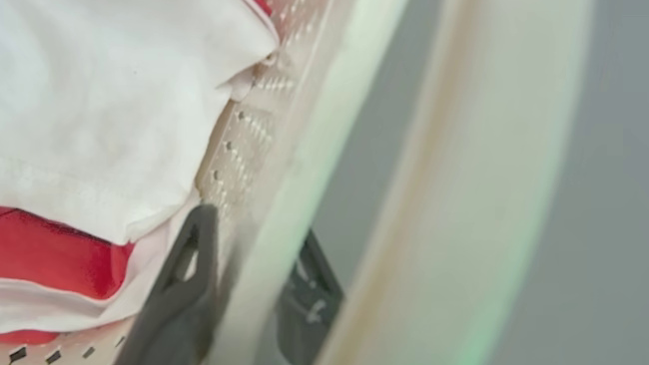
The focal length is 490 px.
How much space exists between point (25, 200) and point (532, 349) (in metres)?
0.27

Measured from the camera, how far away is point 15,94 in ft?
0.55

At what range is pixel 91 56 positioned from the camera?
0.18m

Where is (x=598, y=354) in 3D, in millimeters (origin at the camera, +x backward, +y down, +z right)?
(-294, 95, 148)

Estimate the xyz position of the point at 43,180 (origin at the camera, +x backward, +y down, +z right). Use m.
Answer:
(-0.174, -0.001, -0.108)

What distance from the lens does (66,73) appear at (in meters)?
0.17

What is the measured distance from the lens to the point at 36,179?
173mm

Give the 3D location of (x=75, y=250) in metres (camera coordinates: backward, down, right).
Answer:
(-0.187, 0.028, -0.102)

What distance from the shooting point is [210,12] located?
17.9 cm

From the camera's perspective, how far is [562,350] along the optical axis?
0.29m

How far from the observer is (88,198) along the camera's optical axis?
0.18m

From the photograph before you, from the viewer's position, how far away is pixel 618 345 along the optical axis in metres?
0.29

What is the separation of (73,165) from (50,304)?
0.06m

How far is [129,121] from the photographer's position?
184mm

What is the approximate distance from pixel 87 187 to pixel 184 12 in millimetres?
77

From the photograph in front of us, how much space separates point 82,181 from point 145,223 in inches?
1.18
